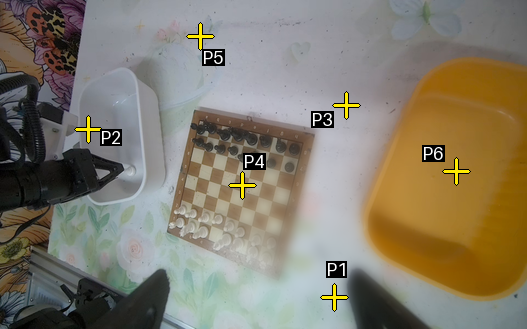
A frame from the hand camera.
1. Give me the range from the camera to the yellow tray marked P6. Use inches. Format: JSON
{"estimate_in": 10.3}
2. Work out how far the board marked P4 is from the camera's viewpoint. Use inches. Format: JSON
{"estimate_in": 13.2}
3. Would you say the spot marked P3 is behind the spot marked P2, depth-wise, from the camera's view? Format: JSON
{"estimate": false}
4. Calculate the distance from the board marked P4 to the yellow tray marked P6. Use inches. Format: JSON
{"estimate_in": 12.6}
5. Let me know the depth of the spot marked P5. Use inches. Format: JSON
{"estimate_in": 15.3}
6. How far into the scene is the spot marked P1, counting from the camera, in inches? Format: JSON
{"estimate_in": 11.9}
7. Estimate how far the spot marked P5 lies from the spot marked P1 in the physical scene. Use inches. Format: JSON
{"estimate_in": 20.8}
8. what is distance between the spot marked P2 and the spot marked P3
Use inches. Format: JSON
{"estimate_in": 20.6}
